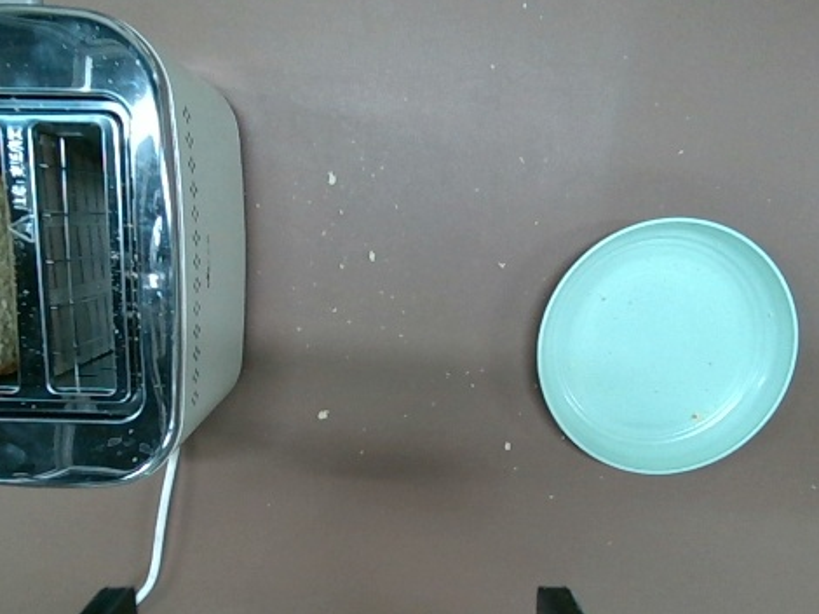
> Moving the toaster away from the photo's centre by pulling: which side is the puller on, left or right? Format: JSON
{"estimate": "left"}
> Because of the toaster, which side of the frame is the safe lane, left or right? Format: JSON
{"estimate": "right"}
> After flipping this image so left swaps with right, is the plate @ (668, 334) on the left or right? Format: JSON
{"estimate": "left"}
